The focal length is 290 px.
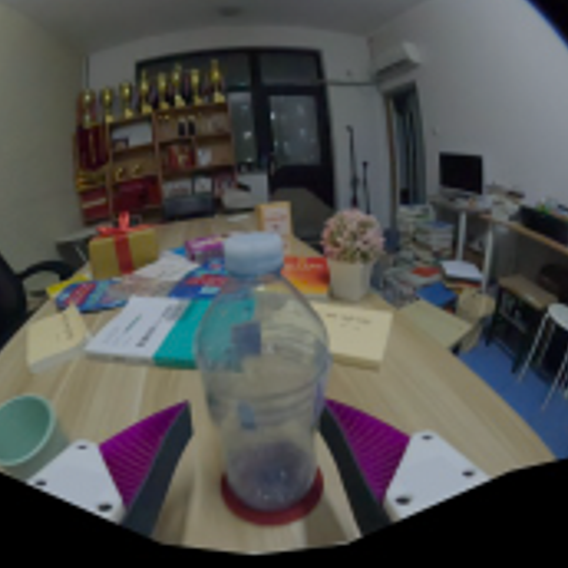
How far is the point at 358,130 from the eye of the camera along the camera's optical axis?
3.181 meters

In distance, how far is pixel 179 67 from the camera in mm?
2393

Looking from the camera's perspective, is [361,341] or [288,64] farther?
[288,64]

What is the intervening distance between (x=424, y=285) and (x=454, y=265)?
0.371 metres

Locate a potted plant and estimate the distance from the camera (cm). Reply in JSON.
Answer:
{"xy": [348, 249], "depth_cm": 49.7}

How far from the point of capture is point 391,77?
255.1 cm

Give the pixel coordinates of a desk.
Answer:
[549,242]

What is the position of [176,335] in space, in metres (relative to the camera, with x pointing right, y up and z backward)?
(-0.164, -0.078, -0.417)

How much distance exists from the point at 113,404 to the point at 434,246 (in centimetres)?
212.2

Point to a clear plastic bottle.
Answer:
(259, 355)

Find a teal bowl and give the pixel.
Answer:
[18, 430]

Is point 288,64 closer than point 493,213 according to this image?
No

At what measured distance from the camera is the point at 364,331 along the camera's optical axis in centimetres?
41.4

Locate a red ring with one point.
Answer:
(272, 516)

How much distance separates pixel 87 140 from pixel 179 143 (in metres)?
1.090

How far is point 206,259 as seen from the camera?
74.5cm

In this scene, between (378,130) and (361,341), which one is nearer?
(361,341)

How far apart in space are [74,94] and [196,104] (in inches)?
59.80

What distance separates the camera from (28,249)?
1609 mm

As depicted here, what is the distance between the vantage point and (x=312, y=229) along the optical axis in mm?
2785

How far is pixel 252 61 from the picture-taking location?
8.638 feet

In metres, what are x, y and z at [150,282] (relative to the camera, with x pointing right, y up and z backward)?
(-0.310, 0.005, -0.622)

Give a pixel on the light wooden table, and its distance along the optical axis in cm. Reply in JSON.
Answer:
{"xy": [447, 388], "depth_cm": 30.3}
